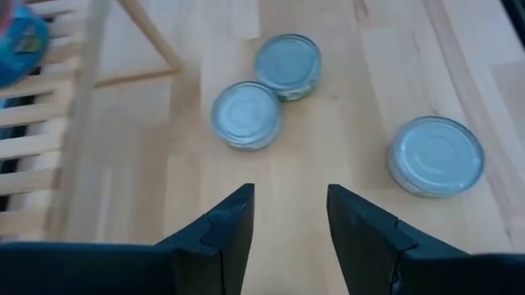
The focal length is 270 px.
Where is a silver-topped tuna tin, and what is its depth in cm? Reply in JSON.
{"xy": [436, 160], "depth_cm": 27.2}
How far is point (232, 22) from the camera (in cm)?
41.5
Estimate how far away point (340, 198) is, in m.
0.089
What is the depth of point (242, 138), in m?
0.315
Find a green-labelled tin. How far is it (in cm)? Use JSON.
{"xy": [289, 54], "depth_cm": 34.1}
